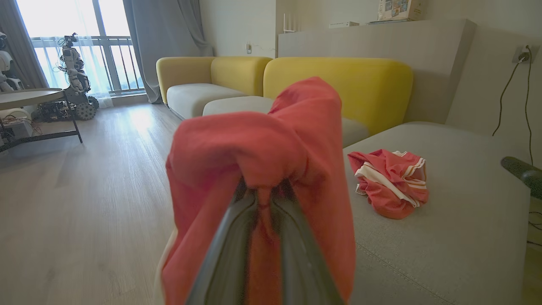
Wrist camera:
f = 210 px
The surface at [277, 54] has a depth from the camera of 210 cm.
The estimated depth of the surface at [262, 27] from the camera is 220 cm.
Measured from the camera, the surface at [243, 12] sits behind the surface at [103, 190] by 126 cm.
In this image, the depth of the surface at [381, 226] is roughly 43 cm.
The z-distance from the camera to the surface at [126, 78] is 310 cm.
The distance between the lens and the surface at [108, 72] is 296 cm.
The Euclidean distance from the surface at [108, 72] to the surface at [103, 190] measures 266 cm.
